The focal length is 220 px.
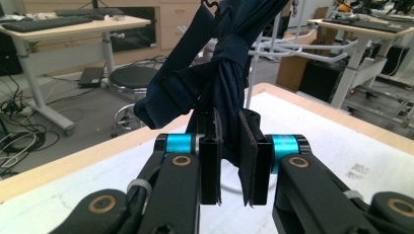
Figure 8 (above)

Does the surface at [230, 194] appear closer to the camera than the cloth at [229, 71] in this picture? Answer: nope
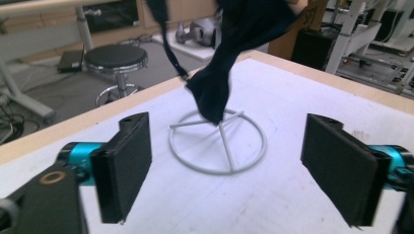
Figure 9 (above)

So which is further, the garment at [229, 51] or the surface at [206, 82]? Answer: surface at [206, 82]
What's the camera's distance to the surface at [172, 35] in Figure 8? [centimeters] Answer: 294.0
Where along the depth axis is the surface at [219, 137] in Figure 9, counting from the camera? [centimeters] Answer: 31.5
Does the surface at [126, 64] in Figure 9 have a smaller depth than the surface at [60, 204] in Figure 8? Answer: nope
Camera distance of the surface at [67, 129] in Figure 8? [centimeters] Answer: 136.0
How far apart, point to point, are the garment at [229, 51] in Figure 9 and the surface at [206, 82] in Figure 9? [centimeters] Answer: 4.2
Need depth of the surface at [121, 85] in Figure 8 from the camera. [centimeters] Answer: 112.4
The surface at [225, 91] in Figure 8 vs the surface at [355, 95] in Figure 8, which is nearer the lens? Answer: surface at [225, 91] in Figure 8
